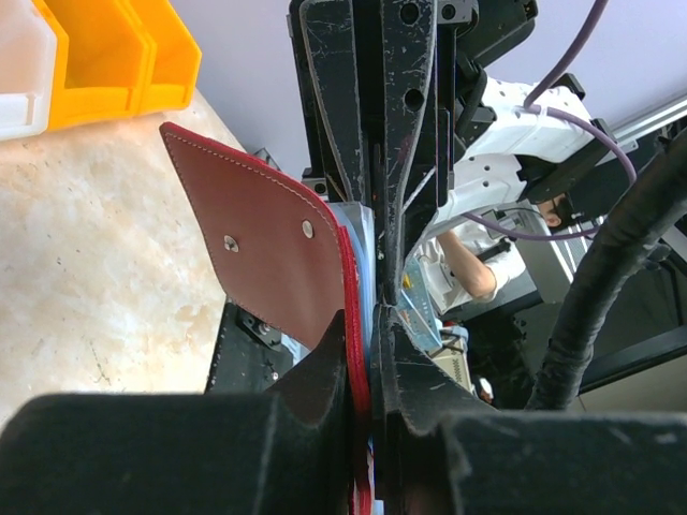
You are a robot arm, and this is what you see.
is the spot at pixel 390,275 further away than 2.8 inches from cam yes
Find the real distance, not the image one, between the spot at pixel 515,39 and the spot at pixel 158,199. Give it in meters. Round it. 0.36 meters
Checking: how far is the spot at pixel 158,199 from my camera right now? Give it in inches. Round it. 19 inches
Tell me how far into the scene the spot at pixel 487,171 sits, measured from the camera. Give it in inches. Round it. 20 inches
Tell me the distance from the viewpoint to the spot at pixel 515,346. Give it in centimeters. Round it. 438 centimeters
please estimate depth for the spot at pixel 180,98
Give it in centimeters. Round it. 53 centimeters
